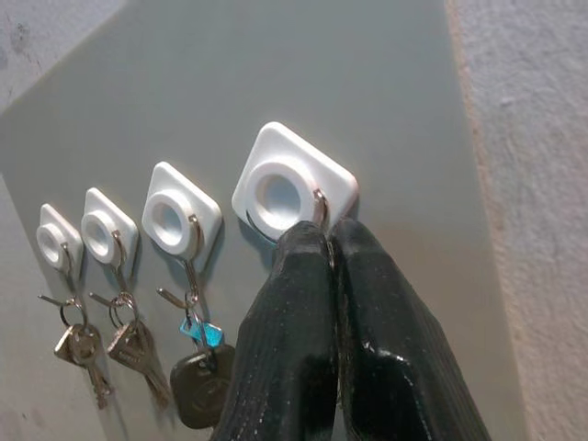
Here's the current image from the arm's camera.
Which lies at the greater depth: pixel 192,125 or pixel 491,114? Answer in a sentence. It would be pixel 192,125.
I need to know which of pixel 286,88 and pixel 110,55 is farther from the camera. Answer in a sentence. It would be pixel 110,55.
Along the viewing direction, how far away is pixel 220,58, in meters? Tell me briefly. Maybe 0.134 m.
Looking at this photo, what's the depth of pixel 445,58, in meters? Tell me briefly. Roughly 0.097 m from the viewpoint.
